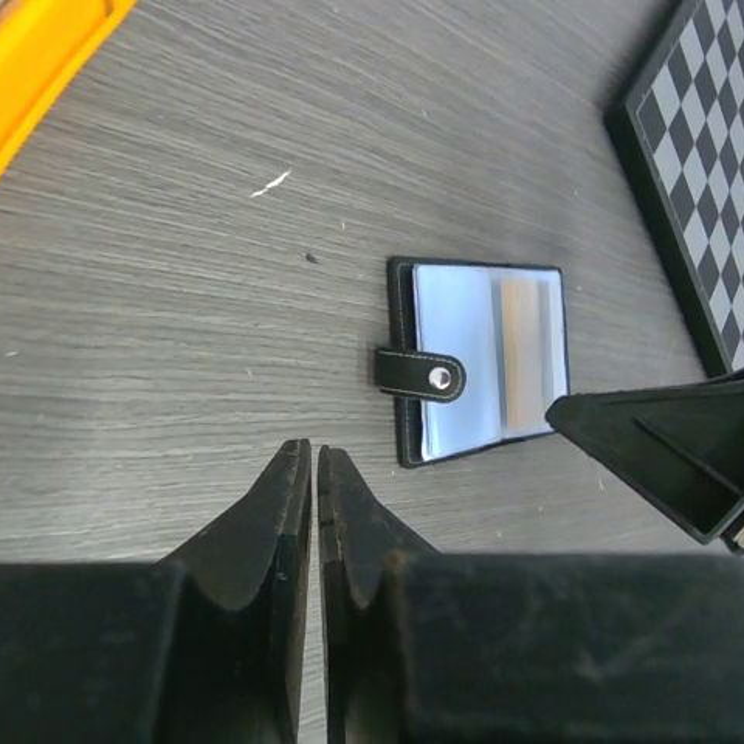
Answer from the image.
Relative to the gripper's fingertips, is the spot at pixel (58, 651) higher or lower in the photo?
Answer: In the photo, the spot at pixel (58, 651) appears lower than the gripper's fingertips.
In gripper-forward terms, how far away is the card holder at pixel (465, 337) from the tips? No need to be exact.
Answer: Around 16 centimetres forward.
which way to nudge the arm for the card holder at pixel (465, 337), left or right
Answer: Going by the photo, right.
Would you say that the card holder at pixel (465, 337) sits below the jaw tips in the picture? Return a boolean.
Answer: False.
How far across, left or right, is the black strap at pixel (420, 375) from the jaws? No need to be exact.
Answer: 5 centimetres to the right.
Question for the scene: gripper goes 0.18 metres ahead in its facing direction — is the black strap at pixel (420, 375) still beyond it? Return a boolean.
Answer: false
